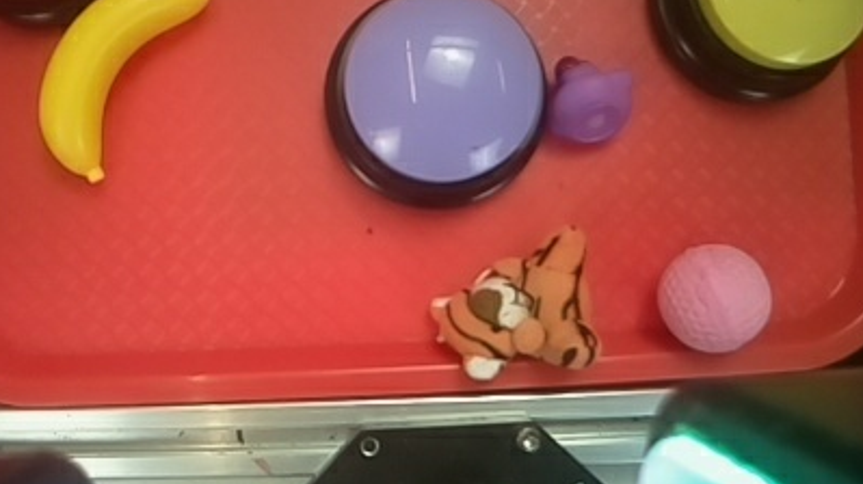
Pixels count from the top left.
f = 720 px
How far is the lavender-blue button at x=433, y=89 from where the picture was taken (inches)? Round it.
Roughly 11 in from the viewpoint.
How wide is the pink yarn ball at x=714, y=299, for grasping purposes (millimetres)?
That'd be about 46 mm.
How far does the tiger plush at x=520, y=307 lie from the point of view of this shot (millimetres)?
It's 288 mm away.
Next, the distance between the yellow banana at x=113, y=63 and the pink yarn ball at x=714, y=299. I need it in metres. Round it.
It's about 0.27 m.
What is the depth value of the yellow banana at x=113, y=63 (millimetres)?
Roughly 305 mm from the viewpoint.
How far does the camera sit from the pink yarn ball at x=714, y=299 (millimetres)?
Approximately 284 mm.
